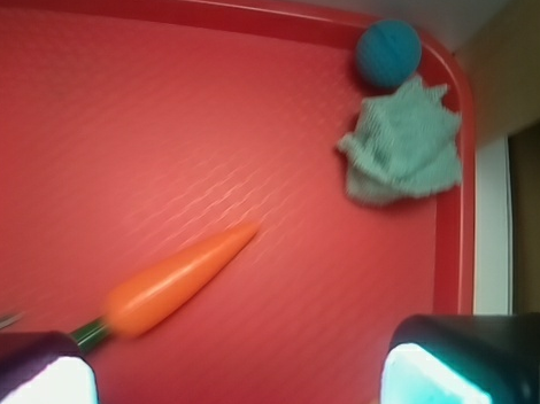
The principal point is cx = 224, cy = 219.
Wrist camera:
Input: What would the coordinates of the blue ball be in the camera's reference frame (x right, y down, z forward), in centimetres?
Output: 9.6, -10.0, 21.6
